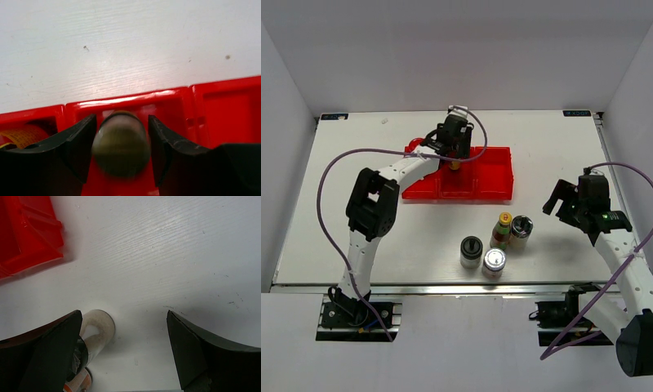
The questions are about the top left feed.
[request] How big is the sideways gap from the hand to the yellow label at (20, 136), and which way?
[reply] left by 90 millimetres
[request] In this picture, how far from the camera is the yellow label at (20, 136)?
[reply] 142 millimetres
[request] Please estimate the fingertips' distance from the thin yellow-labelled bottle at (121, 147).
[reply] 63 millimetres
